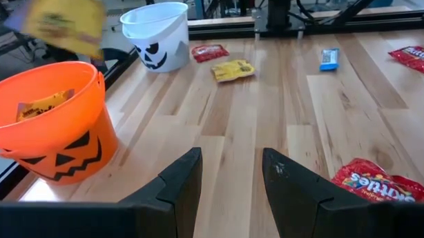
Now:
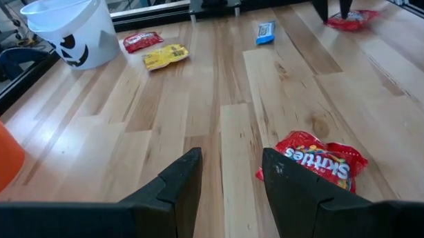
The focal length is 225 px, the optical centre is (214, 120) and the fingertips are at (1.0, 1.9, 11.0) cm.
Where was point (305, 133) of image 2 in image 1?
[370, 162]
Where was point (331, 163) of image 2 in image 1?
[397, 194]
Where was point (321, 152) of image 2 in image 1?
[387, 182]
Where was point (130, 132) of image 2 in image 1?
[206, 136]
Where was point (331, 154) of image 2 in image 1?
[397, 186]
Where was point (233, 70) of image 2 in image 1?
[297, 92]
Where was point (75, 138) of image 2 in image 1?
[158, 133]
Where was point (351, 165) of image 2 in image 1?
[416, 199]
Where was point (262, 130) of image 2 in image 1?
[326, 153]
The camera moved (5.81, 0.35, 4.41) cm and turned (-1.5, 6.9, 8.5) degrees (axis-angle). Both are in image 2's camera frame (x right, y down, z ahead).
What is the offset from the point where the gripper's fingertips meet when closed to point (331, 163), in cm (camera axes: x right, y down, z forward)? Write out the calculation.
Same point in image 1: (397, 194)
Lens distortion: small, but the point shifts too little to triangulate reliably
Depth ≈ 19.5 cm
Right of the camera ≈ 10.3 cm
Down from the camera ≈ 3.8 cm
Offset = (right, down, depth) - fingertips = (10.3, 3.8, 19.5) - (1.0, 1.9, 11.0) = (9.3, 1.9, 8.5) cm
Between the fingers? no
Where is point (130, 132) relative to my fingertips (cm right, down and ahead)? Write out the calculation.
Same point in image 1: (206, 136)
Lens distortion: small
With the camera's turn undone = (206, 136) rotated by (1.5, -6.9, -8.5) degrees = (181, 133)
Shift in x = 181 - 130 = 51 px
Pixels from centre = 181 - 214 = -33 px
Depth = (focal length · move right - pixels from centre · move ahead) / shift = (225 · 5.81 - (-33) · 4.41) / 51 = (1307.25 - (-145.53)) / 51 = 1452.78 / 51 = 28.5 cm
Right of the camera = (x - centre x) · depth / focal length = (130 - 214) · 28.5 / 225 = -10.6 cm
Down from the camera = (y - centre y) · depth / focal length = (132 - 120) · 28.5 / 225 = 1.5 cm
Offset = (right, down, depth) - fingertips = (-10.6, 1.5, 28.5) - (1.0, 1.9, 11.0) = (-11.6, -0.4, 17.5) cm
Between the fingers? no
